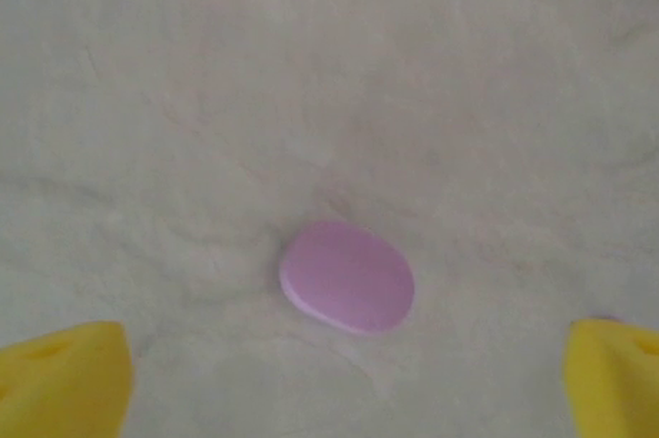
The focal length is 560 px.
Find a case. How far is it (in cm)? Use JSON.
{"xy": [347, 276], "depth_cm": 24.0}
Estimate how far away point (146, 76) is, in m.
0.266
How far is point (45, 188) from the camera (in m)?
0.236
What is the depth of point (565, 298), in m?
0.296
